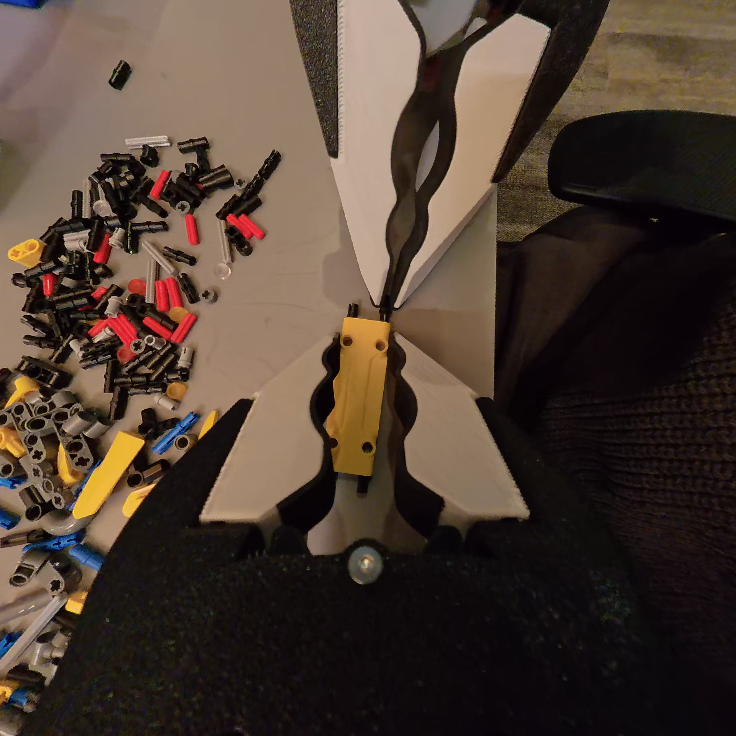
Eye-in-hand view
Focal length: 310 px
**The grey table seen at 278,278 is how far from the camera, in inches?**
approx. 6.4 inches

**Which is farther from the spot the photo was taken from, point 421,472 or the black chair armrest seen at 645,159?**
the black chair armrest seen at 645,159

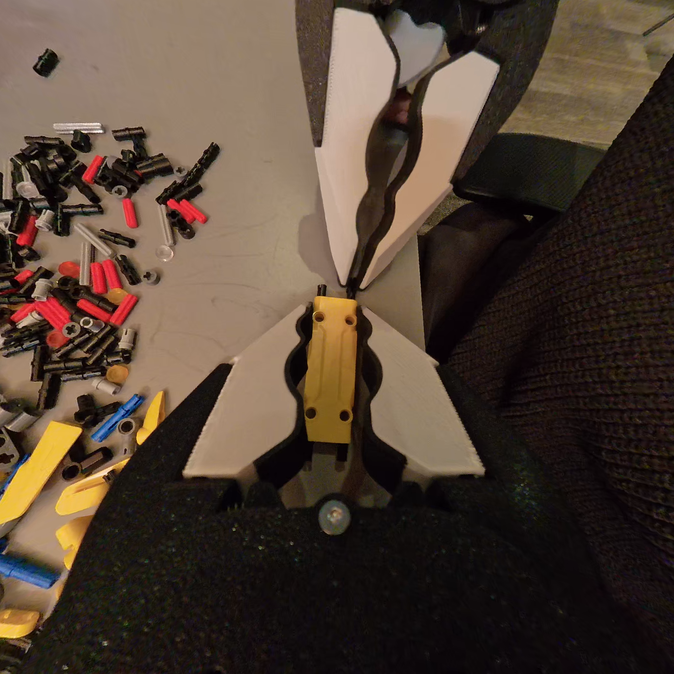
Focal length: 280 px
**The dark knit sleeve seen at 565,328 is how far from the camera, in inches?**
approx. 5.5 inches

**Which is farther from the spot the photo was taken from, the short black pin seen at 321,290 or the chair seen at 529,167?**
the chair

